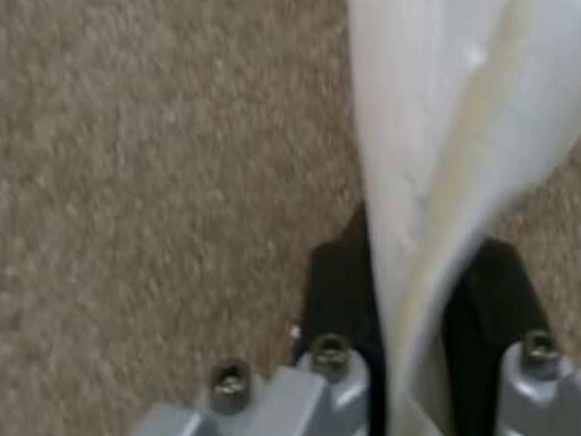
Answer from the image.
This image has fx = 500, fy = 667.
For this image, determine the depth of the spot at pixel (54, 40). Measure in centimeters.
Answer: about 17 centimeters
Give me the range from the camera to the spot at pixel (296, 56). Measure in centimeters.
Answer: about 16 centimeters
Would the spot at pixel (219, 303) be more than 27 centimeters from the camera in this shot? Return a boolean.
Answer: false
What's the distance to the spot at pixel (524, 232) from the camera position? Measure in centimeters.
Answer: about 14 centimeters
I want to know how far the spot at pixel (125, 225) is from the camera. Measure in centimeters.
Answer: about 15 centimeters
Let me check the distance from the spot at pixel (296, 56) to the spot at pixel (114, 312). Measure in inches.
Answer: about 3 inches
